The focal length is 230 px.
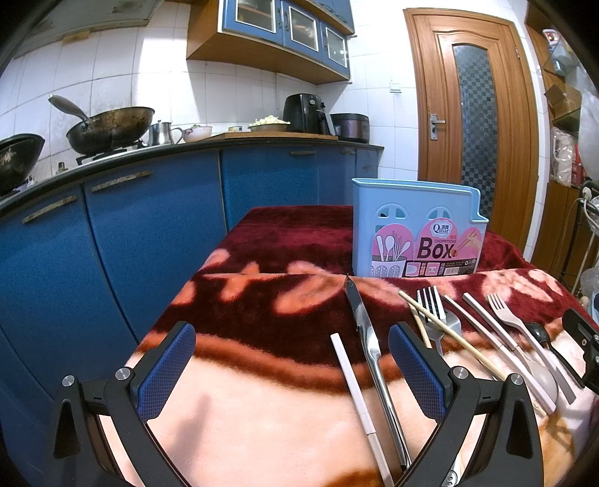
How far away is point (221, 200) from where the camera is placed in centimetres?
63.0

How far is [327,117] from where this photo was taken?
1.07 meters

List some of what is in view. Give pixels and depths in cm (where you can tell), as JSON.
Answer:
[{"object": "steel fork", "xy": [434, 303], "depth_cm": 17.9}, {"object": "pale plastic fork", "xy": [513, 322]}, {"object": "bamboo chopstick", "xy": [445, 329], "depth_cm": 15.3}, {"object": "slim pale-pink chopstick", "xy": [355, 393], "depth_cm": 12.6}, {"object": "long stainless-steel table knife", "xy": [368, 346], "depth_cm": 14.9}, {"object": "plush red-and-peach floral blanket", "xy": [262, 408], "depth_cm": 12.2}]

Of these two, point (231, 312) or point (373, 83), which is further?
point (373, 83)

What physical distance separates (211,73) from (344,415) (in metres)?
1.37

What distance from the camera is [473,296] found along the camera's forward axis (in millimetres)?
201

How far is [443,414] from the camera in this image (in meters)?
0.05

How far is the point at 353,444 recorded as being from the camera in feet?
0.31

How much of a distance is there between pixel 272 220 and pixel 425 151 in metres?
1.32

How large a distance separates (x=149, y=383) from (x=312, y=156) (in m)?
0.96

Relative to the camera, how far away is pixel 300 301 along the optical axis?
0.22m

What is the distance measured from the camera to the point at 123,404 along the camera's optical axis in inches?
1.82

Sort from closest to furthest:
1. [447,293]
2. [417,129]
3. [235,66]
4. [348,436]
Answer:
[348,436] → [447,293] → [235,66] → [417,129]

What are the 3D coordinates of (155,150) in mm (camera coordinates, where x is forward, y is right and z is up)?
(425, -321, 245)

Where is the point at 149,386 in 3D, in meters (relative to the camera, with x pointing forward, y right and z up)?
(0.061, -0.052, -0.046)

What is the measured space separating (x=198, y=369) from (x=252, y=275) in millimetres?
137

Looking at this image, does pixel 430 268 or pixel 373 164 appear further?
pixel 373 164

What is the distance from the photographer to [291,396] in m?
0.13
